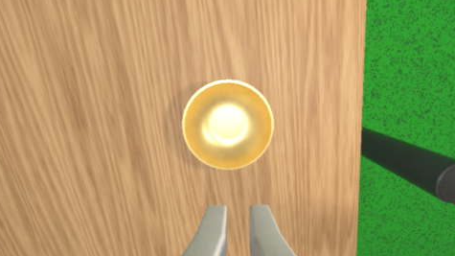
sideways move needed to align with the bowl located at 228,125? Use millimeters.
17 mm to the left.
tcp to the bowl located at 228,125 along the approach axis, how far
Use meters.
About 0.330 m.
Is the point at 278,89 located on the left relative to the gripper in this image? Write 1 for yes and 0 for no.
0
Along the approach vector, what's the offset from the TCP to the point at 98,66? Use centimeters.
About 32.3 cm.
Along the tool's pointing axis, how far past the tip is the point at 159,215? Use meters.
About 0.325 m.
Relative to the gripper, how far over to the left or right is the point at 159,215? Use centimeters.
15.7 cm to the left.
